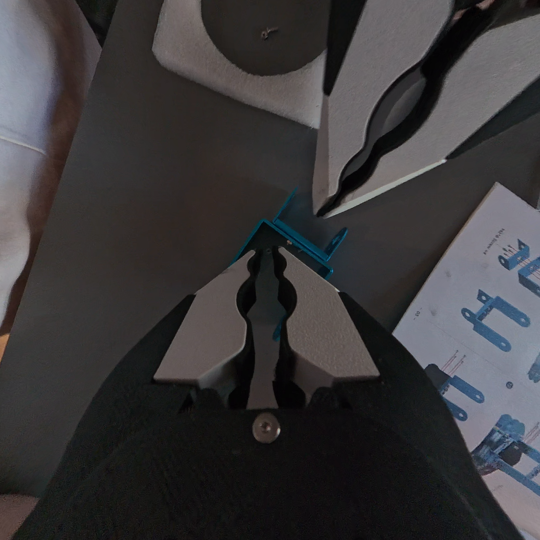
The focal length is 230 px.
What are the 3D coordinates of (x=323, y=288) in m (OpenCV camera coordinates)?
(0.023, 0.008, 0.099)

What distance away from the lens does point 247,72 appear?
151 mm

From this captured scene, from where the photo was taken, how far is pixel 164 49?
0.137m

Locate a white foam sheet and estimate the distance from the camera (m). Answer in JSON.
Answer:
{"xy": [233, 79], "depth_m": 0.141}

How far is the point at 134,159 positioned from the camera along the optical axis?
0.522 feet

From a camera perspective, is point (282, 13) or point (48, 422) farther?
point (48, 422)

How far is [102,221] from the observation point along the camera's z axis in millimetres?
165

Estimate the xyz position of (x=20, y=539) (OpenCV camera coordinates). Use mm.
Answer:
(-43, 47, 40)

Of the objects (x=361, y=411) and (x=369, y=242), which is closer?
(x=361, y=411)

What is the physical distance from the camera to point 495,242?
0.530 feet

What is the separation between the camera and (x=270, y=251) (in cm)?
16.6

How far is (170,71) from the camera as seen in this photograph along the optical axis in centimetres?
15.1

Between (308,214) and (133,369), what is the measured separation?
13.6 centimetres

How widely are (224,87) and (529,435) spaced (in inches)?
12.85

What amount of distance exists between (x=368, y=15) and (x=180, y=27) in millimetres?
125

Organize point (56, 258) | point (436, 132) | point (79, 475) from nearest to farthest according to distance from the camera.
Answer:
point (79, 475) < point (436, 132) < point (56, 258)

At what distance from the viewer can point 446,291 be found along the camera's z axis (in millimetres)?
164

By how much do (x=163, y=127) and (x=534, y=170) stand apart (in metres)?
0.256
